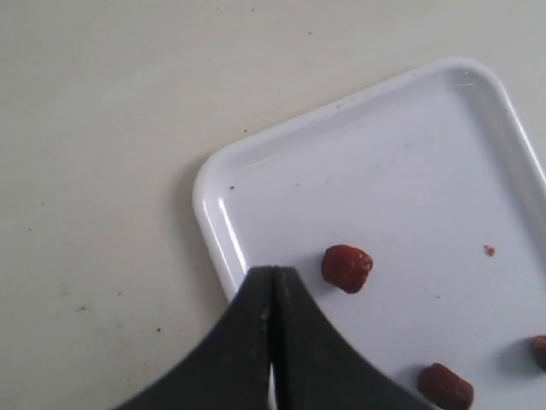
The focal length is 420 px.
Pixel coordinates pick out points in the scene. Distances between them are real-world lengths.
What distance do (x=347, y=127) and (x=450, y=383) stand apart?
0.152 metres

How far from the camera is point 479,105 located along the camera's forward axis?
10.15 inches

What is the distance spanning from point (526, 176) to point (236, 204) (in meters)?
0.174

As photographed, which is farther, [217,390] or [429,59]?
[429,59]

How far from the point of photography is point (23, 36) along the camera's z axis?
0.260 m

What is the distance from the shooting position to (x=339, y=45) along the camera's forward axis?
0.865 feet

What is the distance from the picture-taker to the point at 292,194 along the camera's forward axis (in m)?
0.253

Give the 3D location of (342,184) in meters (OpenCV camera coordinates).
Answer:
(0.043, -0.001, 0.254)

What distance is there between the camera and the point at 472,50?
265 millimetres

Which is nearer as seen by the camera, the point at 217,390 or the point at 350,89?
the point at 217,390

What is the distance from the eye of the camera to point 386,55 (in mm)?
264

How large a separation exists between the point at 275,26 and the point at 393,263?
0.163m

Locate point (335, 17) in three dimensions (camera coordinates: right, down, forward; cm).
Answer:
(4.0, -10.5, 26.5)

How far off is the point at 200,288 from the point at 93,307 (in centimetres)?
6.3

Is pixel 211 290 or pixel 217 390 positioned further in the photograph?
pixel 211 290

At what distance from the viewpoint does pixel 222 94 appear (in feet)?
0.851

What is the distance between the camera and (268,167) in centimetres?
25.3

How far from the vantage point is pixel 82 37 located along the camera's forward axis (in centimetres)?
26.1

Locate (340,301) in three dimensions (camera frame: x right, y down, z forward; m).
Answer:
(0.041, 0.068, 0.248)

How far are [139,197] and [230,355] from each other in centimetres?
19.5
